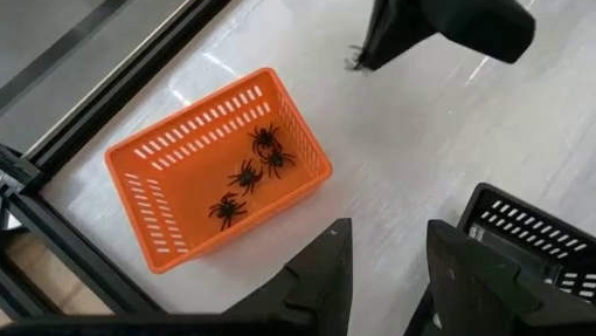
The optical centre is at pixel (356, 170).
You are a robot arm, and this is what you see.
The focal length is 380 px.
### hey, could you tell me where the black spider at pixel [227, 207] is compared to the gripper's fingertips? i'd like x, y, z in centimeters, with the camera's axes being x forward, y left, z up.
(22.8, 12.5, -1.5)

